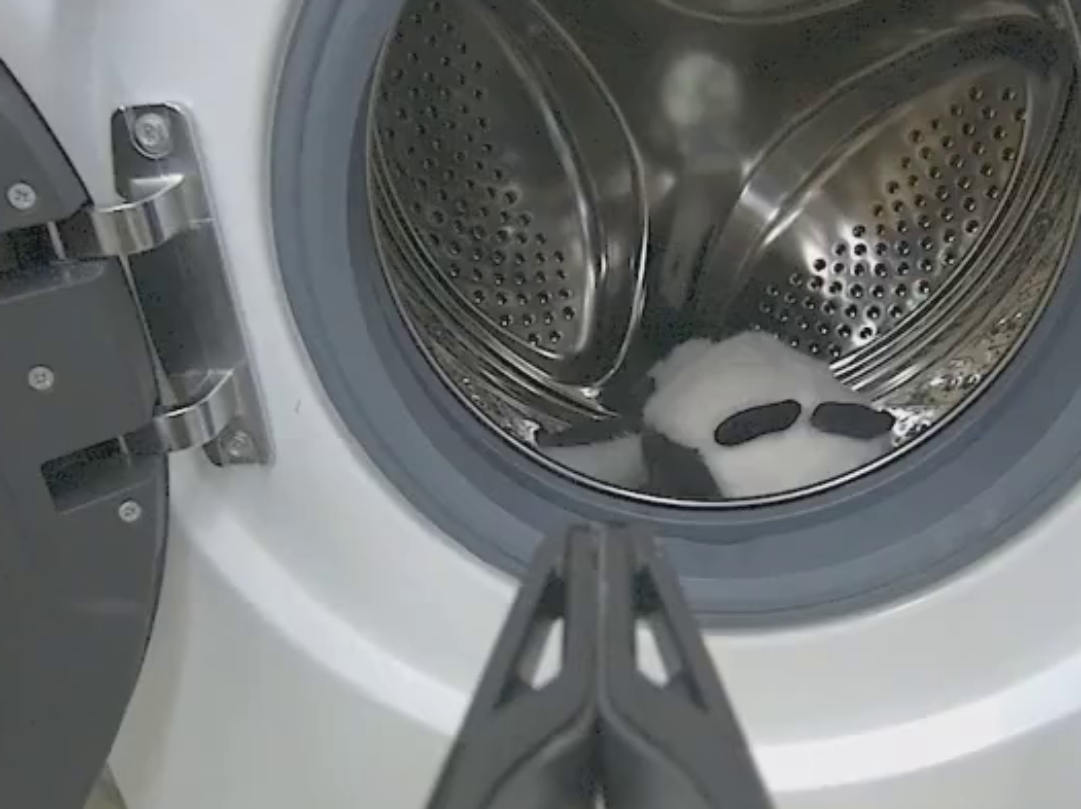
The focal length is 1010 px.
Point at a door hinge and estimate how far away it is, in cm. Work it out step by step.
Pixel: (149, 229)
Edge pixels: (111, 153), (183, 449)
Apparent size = sqrt((183 - 111)^2 + (449 - 153)^2) = 305 px
Real size: about 10.8 cm
Depth = focal length * real size / apparent size = 1010 * 10.8 / 305 = 35.8 cm
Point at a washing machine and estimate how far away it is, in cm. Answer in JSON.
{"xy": [40, 194], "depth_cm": 30.6}
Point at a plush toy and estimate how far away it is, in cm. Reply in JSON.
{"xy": [754, 425], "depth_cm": 57.6}
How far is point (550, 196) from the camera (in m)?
0.746
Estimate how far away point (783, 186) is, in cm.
74.2
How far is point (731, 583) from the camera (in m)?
0.438
